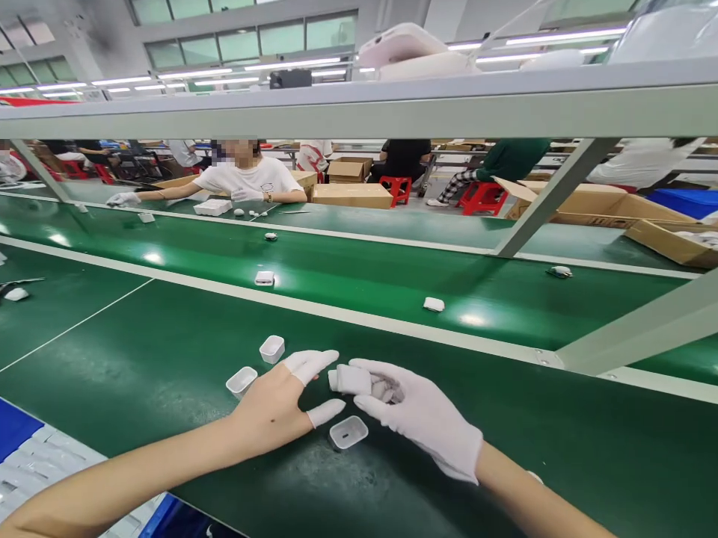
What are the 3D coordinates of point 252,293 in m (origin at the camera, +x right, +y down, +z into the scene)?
(-0.252, 0.077, 0.519)

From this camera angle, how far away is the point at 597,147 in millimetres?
617

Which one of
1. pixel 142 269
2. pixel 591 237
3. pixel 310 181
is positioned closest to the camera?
pixel 142 269

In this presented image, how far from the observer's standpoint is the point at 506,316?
0.59 meters

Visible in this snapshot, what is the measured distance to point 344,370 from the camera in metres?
0.28

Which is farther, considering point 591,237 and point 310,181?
point 310,181

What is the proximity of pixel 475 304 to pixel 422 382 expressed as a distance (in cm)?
37.5

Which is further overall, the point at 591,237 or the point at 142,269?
the point at 591,237

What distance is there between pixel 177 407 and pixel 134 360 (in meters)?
0.14

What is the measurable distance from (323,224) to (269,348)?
0.72m

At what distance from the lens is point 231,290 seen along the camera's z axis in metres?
0.52

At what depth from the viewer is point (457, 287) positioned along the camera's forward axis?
2.116 ft

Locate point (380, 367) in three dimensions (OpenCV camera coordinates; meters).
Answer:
(0.021, 0.150, 0.287)

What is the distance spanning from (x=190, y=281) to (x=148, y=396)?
340 mm

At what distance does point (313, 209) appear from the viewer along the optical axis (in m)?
1.06

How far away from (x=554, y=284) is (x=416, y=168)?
2.71m

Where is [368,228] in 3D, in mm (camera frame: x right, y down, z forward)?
(27, -213, 970)

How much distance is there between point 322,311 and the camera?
502 mm

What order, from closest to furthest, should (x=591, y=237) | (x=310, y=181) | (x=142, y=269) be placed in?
(x=142, y=269) < (x=591, y=237) < (x=310, y=181)

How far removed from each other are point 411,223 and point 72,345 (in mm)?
1142

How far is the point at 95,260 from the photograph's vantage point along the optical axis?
0.54 meters

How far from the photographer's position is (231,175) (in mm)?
1101
